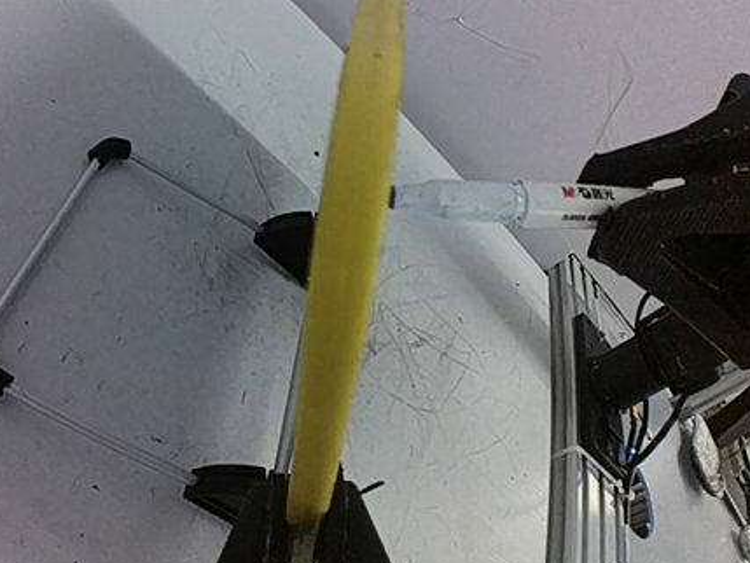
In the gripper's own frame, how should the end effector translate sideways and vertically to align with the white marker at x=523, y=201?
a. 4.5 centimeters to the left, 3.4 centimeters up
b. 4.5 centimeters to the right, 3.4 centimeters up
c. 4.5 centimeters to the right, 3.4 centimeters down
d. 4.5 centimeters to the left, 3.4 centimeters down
b. 4.5 centimeters to the right, 3.4 centimeters up
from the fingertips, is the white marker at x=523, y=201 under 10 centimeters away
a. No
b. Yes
b. Yes
